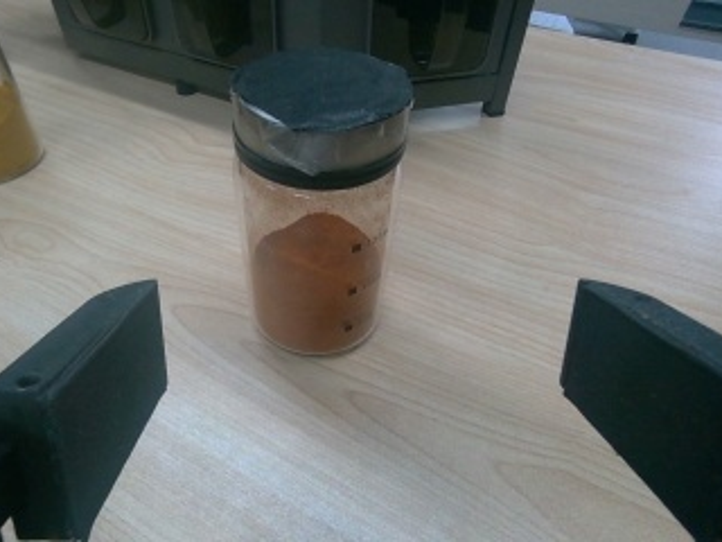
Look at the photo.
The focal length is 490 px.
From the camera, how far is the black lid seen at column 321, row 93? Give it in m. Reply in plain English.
In camera coordinates, the black lid seen at column 321, row 93 has a depth of 0.147 m.
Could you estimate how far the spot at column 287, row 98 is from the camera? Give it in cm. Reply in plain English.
The spot at column 287, row 98 has a depth from the camera of 14.4 cm.
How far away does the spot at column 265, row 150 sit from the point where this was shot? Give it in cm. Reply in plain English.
The spot at column 265, row 150 sits 14.6 cm from the camera.
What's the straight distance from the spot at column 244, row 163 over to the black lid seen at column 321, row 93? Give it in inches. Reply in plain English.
The straight-line distance between the spot at column 244, row 163 and the black lid seen at column 321, row 93 is 1.3 in.
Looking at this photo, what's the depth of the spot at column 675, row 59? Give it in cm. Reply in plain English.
The spot at column 675, row 59 has a depth from the camera of 48.3 cm.
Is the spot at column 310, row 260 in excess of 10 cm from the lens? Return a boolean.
true
